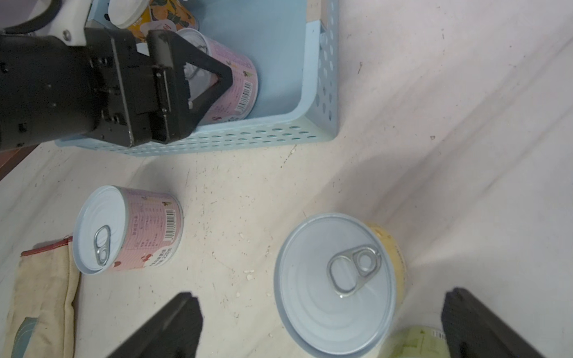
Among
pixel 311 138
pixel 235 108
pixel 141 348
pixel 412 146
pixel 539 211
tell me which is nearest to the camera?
pixel 141 348

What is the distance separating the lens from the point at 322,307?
6.62 inches

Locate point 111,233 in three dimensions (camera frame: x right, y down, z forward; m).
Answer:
(-0.159, 0.044, 0.281)

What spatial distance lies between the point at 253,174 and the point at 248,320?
12.3 centimetres

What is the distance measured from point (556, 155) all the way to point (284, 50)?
25.0 cm

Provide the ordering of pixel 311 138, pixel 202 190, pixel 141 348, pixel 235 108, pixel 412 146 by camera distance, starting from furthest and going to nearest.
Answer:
pixel 202 190, pixel 235 108, pixel 311 138, pixel 412 146, pixel 141 348

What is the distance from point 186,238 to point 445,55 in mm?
302

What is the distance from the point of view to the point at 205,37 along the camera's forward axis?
260 mm

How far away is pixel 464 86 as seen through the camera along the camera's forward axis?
0.197 meters

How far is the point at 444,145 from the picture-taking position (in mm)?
199

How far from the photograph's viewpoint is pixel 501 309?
17.0cm

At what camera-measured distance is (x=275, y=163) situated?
0.901ft

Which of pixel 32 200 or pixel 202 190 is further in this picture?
pixel 32 200

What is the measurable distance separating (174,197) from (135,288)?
0.100 metres

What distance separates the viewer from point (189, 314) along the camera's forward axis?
0.103 metres

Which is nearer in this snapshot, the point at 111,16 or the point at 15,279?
the point at 111,16

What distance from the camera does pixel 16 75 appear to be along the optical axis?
161 mm

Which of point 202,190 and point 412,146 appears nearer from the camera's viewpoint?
point 412,146

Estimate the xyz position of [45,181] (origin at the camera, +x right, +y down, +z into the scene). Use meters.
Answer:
(-0.378, -0.001, 0.490)

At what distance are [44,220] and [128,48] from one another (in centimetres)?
41.2

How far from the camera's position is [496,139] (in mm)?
182

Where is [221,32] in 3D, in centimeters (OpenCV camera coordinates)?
(-8.0, -17.4, 34.4)

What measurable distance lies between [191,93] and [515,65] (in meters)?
0.269
